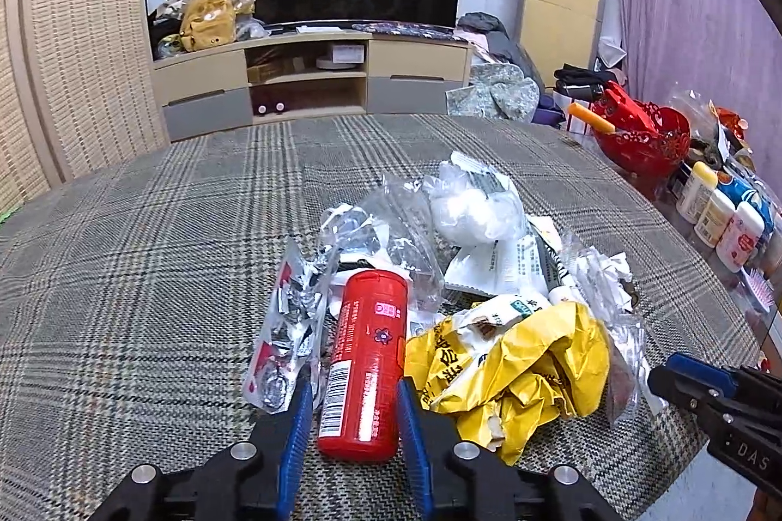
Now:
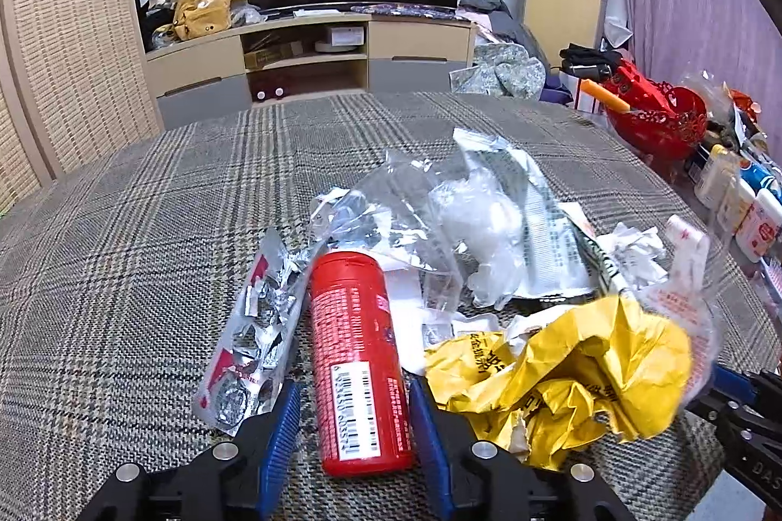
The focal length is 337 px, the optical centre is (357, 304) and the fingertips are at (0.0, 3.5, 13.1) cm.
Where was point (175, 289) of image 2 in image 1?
[197, 285]
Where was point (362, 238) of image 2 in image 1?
[364, 246]
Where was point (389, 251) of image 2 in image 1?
[387, 258]
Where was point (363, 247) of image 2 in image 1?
[365, 253]
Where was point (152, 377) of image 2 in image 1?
[177, 359]
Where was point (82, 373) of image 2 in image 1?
[106, 356]
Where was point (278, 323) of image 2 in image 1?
[306, 319]
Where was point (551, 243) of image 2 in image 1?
[517, 254]
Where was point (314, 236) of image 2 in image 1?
[324, 244]
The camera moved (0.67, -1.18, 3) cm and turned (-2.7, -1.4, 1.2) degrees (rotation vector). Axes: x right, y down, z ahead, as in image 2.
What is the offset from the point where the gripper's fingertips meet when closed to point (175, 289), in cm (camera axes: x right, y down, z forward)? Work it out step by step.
In image 1: (197, 285)
Lens distortion: too large to triangulate
Estimated depth ≈ 18.5 cm
Right of the camera ≈ -11.1 cm
Down from the camera ≈ -0.9 cm
From the fingertips = (right, down, depth) - fingertips = (-11.1, -0.9, 18.5) - (0.0, 3.5, 13.1) = (-11.1, -4.4, 5.4) cm
Would the fingertips close on that exact spot? no
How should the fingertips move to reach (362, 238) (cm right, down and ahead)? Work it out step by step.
In image 1: (364, 246)
Lens distortion: small
Corrected for the turn = (364, 246) rotated by (2.7, 1.4, -1.2) degrees = (371, 229)
Parallax in x = 371 - 362 = 9 px, too small to triangulate
Estimated depth ≈ 17.4 cm
Right of the camera = (x - centre x) * depth / focal length = (362 - 357) * 17.4 / 337 = 0.3 cm
Down from the camera = (y - centre y) * depth / focal length = (238 - 304) * 17.4 / 337 = -3.4 cm
From the fingertips = (right, down, depth) - fingertips = (0.3, -3.4, 17.4) - (0.0, 3.5, 13.1) = (0.3, -6.9, 4.3) cm
Would the fingertips close on that exact spot? no
